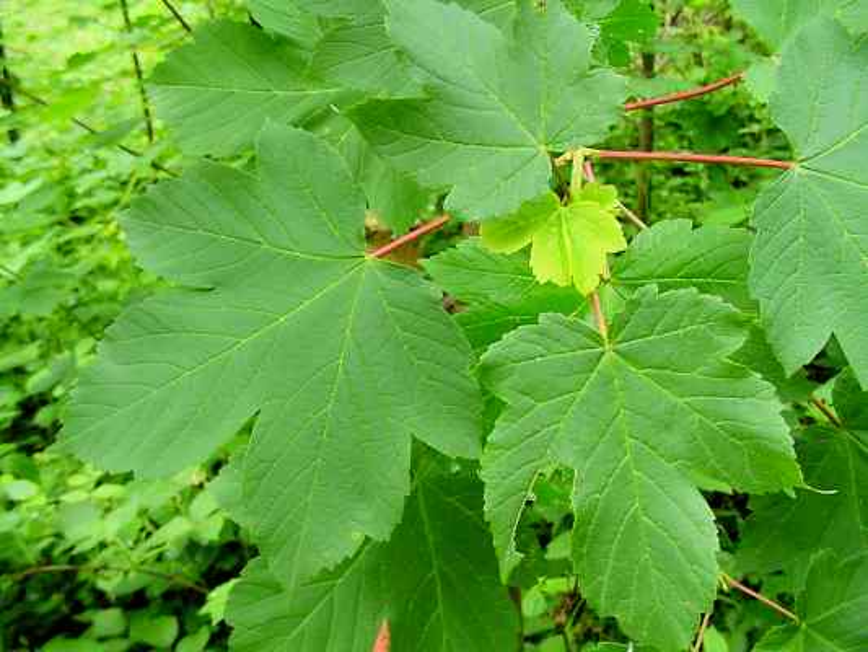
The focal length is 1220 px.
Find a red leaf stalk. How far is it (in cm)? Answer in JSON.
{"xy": [684, 93], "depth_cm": 45.0}
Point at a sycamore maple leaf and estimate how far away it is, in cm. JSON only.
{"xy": [277, 354], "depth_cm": 38.7}
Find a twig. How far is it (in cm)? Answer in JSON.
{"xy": [111, 569], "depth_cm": 84.2}
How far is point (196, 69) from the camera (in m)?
0.458
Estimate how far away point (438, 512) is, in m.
0.420
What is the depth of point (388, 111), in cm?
36.9
